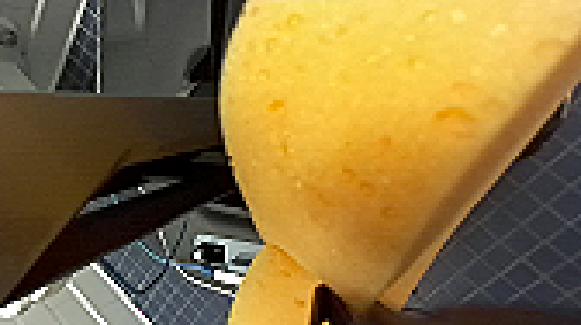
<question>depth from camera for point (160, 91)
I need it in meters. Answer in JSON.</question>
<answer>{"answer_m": 0.470}</answer>
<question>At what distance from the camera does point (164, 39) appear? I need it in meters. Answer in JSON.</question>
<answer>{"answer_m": 0.471}</answer>
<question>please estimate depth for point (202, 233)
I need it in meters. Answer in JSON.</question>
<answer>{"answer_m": 0.460}</answer>
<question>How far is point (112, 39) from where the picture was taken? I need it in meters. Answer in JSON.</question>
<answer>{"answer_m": 0.507}</answer>
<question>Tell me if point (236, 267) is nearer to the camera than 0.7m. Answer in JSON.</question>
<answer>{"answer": true}</answer>
